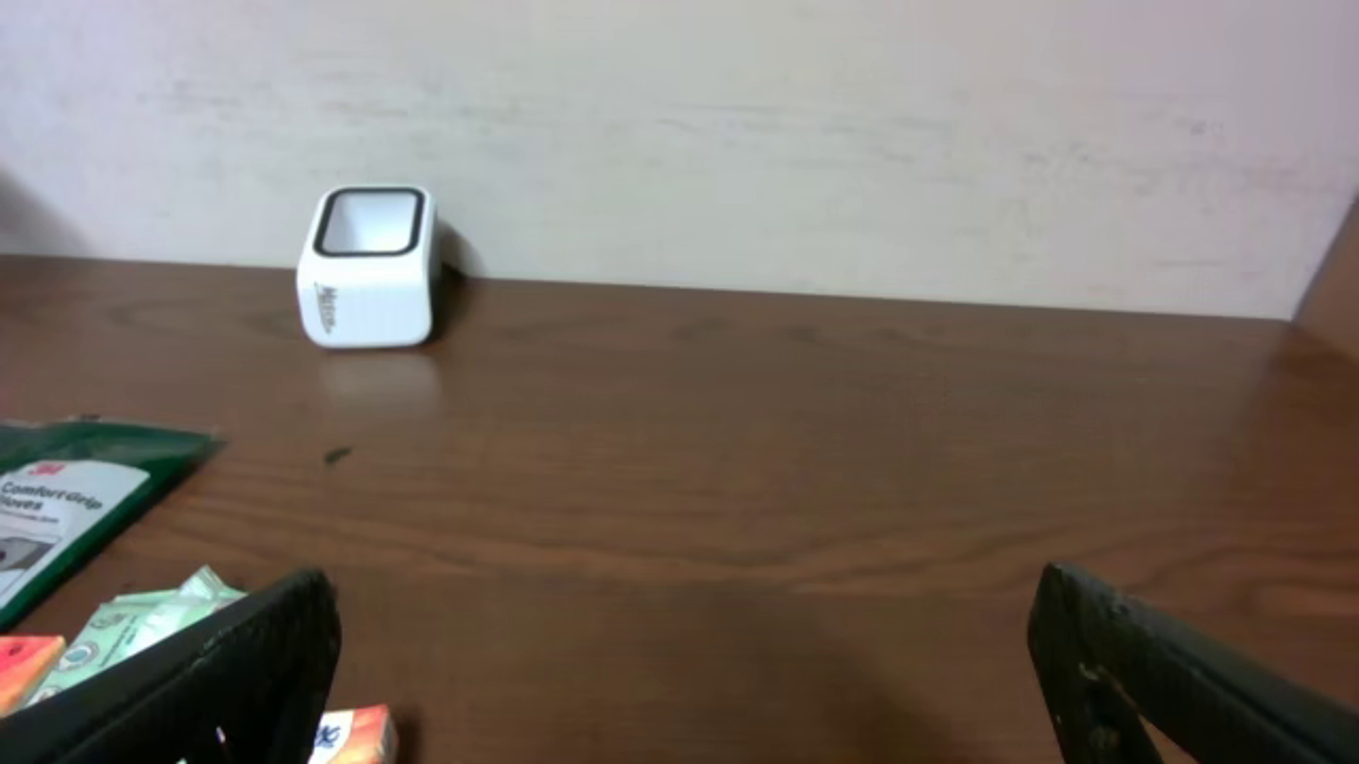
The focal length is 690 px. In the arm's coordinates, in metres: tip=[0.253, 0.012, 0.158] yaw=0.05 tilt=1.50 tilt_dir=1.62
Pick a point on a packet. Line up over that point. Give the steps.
Packet: at (88, 470)
Going straight down, the gripper lands: below the picture
Error right in the picture ≈ -0.299 m
Error up in the picture ≈ 0.213 m
Picture right, in the arm's axes = (cos(yaw), sin(yaw)) = (cos(0.05), sin(0.05)) = (0.999, 0.050)
Picture up, in the arm's axes = (-sin(yaw), cos(yaw)) = (-0.050, 0.999)
Move = error right · picture right + error up · picture up = -0.299 · (0.999, 0.050) + 0.213 · (-0.050, 0.999) = (-0.309, 0.198) m
New position = tip + move = (0.253, 0.012) + (-0.309, 0.198) = (-0.056, 0.210) m
Distance to move = √((-0.309)² + 0.198²) = 0.367 m
Lined up to begin with (within 0.02 m)? 0.367 ≥ 0.02, so no
